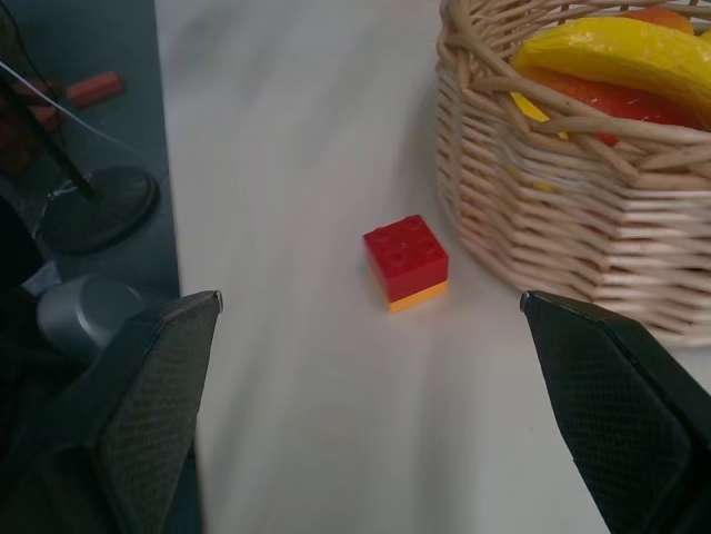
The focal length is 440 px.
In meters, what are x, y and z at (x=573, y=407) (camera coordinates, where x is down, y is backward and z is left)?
(0.026, -0.080, -0.041)

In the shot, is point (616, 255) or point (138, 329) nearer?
point (138, 329)

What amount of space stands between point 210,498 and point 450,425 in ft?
0.326

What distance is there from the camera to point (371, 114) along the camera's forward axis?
0.996 ft

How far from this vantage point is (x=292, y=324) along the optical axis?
0.700ft

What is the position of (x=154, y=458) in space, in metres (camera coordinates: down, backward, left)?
(0.030, -0.067, 0.030)

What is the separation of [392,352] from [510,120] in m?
0.106

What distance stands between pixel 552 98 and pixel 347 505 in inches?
6.22

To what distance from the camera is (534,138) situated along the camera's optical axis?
144 mm

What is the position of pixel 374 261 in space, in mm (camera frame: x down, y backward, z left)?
(-2, -203, -12)

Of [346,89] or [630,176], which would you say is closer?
[630,176]

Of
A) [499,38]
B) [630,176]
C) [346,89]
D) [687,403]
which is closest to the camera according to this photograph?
[687,403]

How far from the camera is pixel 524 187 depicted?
0.534 feet

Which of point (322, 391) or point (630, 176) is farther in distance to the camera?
point (322, 391)

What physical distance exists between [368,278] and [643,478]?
0.536 ft

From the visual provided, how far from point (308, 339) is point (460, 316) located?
0.234 feet

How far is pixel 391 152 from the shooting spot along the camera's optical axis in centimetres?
27.5

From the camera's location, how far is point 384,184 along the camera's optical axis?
0.848 feet

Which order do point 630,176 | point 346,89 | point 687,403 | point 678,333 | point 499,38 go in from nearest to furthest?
point 687,403
point 630,176
point 678,333
point 499,38
point 346,89

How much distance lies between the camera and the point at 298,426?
185 millimetres

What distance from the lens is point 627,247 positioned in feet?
0.505

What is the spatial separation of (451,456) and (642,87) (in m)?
0.173

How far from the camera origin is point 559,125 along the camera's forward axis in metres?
0.134
